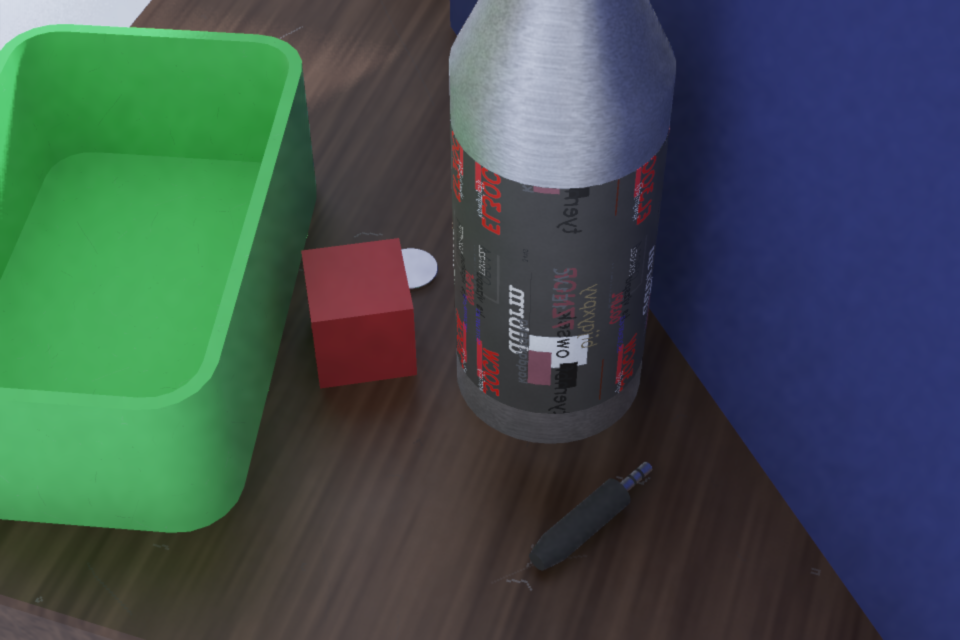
[request] How much farther off is the bin at [143, 267] than the plug at [585, 520]? Report lengths in inches.
[reply] 3.1 in
[request] I'd like to know which is nearer the camera: the spot at pixel [311, 174] or the spot at pixel [863, 465].
[reply] the spot at pixel [863, 465]
[request] What's the camera-distance offset of the spot at pixel [317, 236] beyond the spot at pixel [703, 612]? Report lengths in inches.
[reply] 4.1 in
[request] Which is more close to camera, the spot at pixel [926, 153] or the spot at pixel [74, 378]?
[reply] the spot at pixel [926, 153]
[request] Estimate the camera's range to the block at [360, 312]. Report lengths in inches.
[reply] 18.1 in
[request] In this picture, how far from the camera is the spot at pixel [791, 375]? Report lengths in inches.
[reply] 16.6 in
